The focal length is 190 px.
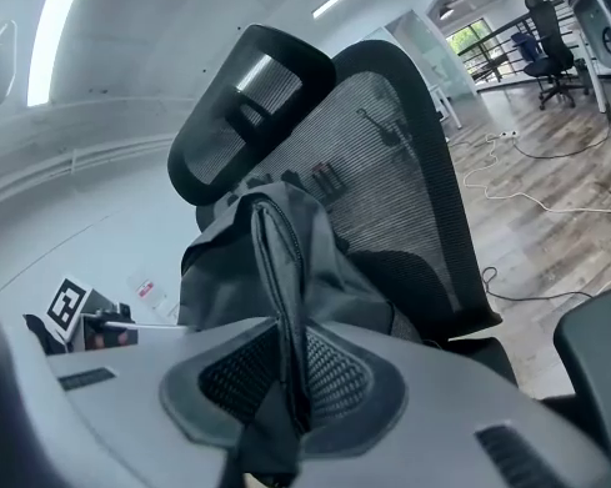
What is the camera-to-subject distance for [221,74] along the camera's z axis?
0.235m

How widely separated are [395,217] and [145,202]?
3.105m

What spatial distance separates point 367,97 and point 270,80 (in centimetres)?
14.1

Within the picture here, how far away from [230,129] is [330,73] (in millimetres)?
200

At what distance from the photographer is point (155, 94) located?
6.997 feet

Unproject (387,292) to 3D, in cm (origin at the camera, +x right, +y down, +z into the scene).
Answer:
(14.6, 8.7, 31.9)

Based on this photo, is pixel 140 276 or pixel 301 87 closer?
pixel 301 87

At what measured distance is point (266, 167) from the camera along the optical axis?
1.057 ft

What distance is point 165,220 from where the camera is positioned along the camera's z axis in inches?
91.62

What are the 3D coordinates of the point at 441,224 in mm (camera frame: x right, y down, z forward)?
(194, -25, 237)

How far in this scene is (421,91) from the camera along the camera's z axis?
0.177 m

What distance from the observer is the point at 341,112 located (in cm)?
23.2

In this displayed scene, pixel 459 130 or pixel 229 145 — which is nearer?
pixel 229 145

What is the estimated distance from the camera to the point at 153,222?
2154 millimetres

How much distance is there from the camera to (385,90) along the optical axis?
19.5 centimetres

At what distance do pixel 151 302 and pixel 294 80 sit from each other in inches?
100.55

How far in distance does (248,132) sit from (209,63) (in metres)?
4.164

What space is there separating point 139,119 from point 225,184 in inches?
141.52

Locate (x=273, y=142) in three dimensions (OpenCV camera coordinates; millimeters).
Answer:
(-55, -175, 296)

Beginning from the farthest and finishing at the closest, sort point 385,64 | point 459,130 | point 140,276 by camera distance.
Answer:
point 459,130
point 140,276
point 385,64

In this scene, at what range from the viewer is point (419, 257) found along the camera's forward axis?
0.273 meters

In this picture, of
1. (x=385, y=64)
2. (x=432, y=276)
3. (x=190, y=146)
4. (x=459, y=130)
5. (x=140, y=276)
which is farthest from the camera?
(x=459, y=130)

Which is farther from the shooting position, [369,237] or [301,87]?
[369,237]
